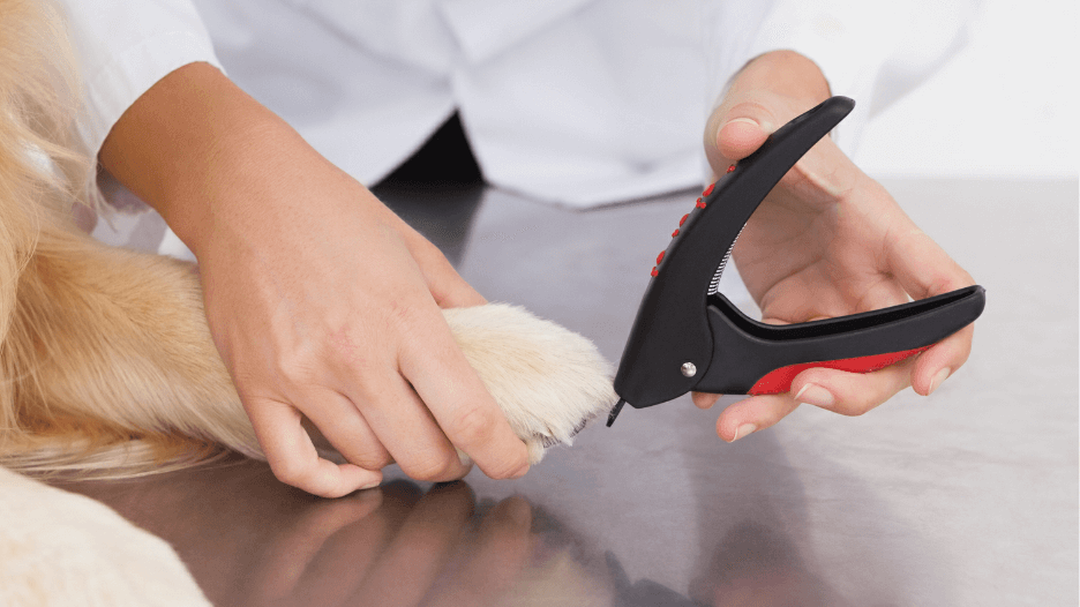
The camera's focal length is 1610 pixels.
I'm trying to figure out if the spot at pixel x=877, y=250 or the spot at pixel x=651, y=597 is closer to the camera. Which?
the spot at pixel x=651, y=597
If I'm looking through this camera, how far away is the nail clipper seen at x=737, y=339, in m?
0.597 m
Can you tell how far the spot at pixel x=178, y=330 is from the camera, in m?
0.689 m
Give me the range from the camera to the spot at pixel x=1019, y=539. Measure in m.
0.593 m
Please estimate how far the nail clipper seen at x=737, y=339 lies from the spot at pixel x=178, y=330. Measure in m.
0.237 m
